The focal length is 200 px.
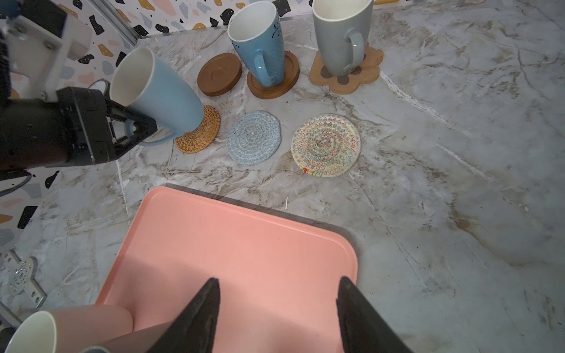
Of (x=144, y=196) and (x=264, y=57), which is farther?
(x=144, y=196)

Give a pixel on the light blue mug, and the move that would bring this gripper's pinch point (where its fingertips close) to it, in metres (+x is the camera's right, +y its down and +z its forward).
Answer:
[159, 95], offset (-0.154, -0.148, 0.164)

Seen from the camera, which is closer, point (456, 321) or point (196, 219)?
point (456, 321)

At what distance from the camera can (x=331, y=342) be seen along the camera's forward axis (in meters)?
0.226

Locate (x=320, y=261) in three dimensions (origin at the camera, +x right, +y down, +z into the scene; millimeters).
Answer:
(55, 106, 258)

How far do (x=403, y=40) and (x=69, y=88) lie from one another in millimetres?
462

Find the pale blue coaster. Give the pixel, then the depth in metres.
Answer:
(254, 137), 0.357 metres

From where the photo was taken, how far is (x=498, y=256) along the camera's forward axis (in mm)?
212

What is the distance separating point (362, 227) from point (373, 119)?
0.158 metres

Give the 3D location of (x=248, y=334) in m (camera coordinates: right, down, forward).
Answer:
(-0.038, 0.191, 0.253)

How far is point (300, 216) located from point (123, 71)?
1.032 feet

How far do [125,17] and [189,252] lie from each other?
746 millimetres

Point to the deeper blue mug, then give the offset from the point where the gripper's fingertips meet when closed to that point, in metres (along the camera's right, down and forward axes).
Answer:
[259,43], offset (-0.026, -0.233, 0.199)

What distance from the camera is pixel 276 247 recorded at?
0.922 feet

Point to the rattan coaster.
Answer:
(202, 131)

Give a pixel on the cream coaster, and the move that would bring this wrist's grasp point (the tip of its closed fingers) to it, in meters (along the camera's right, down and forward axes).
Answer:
(325, 145), offset (0.075, -0.094, 0.217)

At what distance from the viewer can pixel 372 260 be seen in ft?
0.802

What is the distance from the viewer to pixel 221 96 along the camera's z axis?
17.02 inches

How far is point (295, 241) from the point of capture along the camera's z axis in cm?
27.6

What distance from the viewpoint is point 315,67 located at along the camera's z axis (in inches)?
14.75

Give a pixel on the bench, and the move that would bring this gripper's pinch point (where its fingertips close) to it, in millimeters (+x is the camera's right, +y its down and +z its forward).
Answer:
(458, 153), offset (236, -77, 164)

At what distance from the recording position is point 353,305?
75mm

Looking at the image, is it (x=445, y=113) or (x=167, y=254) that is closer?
(x=445, y=113)
